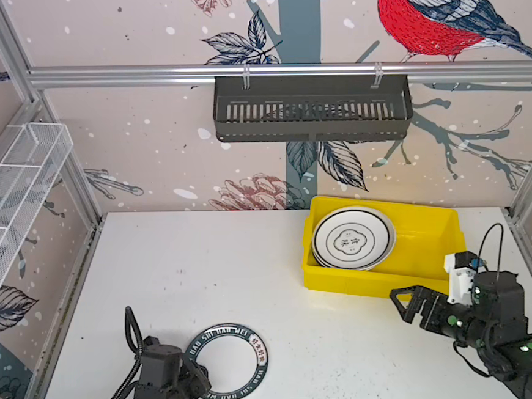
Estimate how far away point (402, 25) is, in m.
0.93
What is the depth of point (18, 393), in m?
0.94
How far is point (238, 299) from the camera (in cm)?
106.2
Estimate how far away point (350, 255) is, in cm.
107.1
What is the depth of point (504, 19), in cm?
91.2
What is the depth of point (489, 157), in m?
1.17
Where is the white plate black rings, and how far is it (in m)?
(348, 239), 1.106 m
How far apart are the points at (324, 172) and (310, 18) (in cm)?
39.8
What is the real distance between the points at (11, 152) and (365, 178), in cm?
84.1
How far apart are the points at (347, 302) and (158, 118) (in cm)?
63.6
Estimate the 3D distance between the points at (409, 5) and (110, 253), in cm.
91.8
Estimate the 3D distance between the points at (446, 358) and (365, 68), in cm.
65.6
